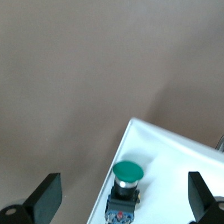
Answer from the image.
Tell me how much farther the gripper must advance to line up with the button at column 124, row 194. Still 3.2 inches.
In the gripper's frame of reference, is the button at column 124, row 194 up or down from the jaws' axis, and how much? Around 2.5 inches down, I think.
